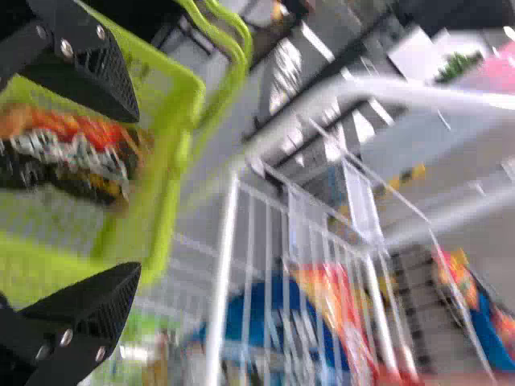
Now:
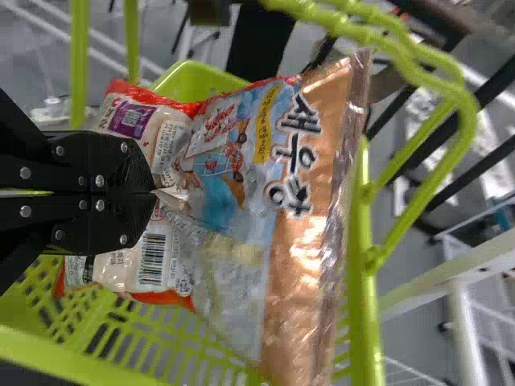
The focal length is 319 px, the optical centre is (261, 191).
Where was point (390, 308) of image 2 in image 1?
[196, 197]
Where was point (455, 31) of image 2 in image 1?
[302, 8]
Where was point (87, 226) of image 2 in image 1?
out of view
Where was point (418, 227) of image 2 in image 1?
[269, 180]
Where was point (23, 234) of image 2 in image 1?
on the gripper
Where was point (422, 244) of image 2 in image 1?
[272, 194]
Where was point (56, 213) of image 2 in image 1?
on the gripper
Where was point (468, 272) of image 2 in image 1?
[237, 163]
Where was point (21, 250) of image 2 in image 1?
on the gripper
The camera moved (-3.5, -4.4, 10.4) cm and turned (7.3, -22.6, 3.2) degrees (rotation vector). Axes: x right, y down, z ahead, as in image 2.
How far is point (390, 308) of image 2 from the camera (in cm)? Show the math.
Match in image 1: (196, 197)
Lens distortion: small
Without the rotation = (196, 197) rotated by (-7.3, 22.6, -3.2) degrees = (325, 239)
Disparity in y = 239 - 308 = -69 px
Pixels from centre = 239 - 191 = 48 px
Depth = (focal length * move down - pixels from centre * move ahead) / disparity = (319 * (-4.4) - 48 * 10.4) / (-69) = (-1403.6 - 499.2) / (-69) = -1902.8 / (-69) = 27.6 cm
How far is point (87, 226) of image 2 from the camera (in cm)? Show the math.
Match in image 1: out of view, so can't triangulate
Estimated depth ≈ 12.1 cm
